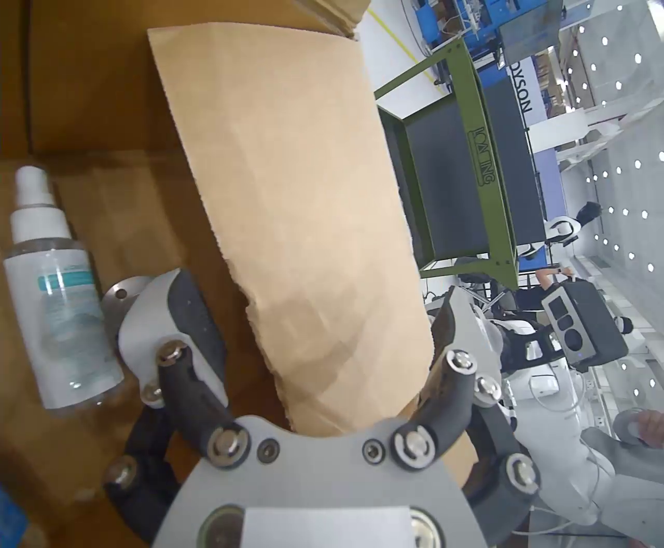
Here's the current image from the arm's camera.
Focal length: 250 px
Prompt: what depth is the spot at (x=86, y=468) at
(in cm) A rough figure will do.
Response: 15

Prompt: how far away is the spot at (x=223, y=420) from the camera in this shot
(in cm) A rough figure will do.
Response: 7

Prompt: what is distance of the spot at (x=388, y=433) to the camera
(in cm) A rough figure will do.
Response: 6

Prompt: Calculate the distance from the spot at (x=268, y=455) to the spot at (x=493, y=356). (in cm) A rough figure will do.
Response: 8

